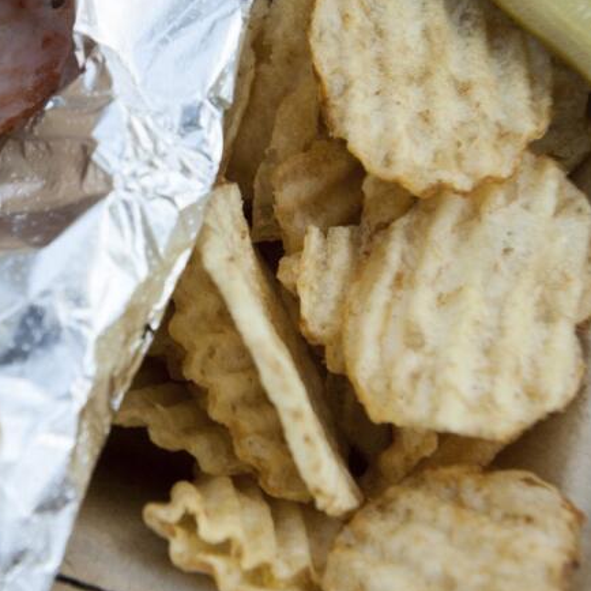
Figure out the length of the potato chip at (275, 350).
about 65 mm
